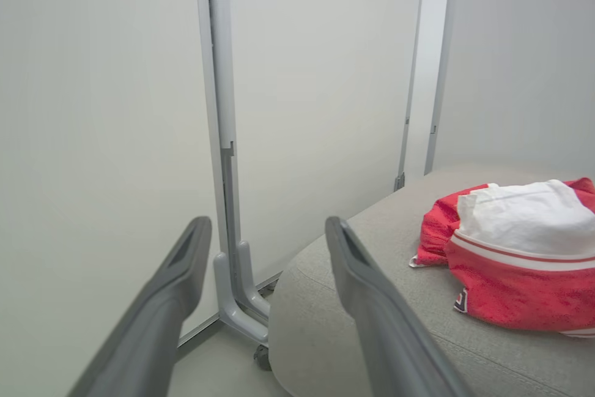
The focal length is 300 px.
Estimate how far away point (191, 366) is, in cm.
70.7
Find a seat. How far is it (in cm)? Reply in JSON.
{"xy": [498, 372], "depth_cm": 29.6}
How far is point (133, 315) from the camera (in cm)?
6.9
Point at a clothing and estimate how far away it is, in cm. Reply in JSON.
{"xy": [527, 269], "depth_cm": 30.5}
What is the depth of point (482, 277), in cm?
34.4
